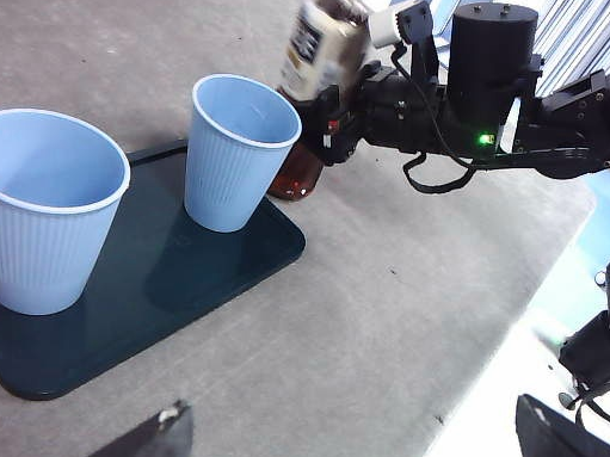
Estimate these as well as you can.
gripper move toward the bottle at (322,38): 0.026 m to the left, 0.102 m up, 0.360 m forward
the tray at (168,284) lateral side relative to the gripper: Left
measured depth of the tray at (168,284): 0.411 m
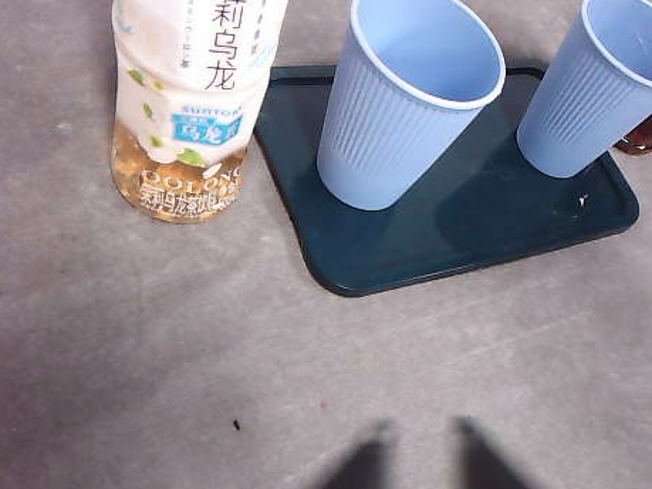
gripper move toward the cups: 0.008 m to the left, 0.050 m up, 0.201 m forward
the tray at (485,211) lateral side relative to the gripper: Right
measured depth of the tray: 0.430 m
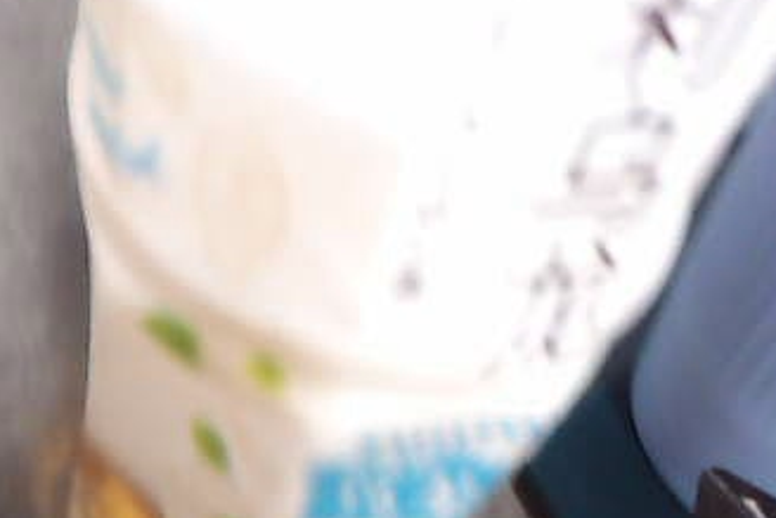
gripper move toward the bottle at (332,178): 0.001 m to the right, 0.048 m up, 0.030 m back
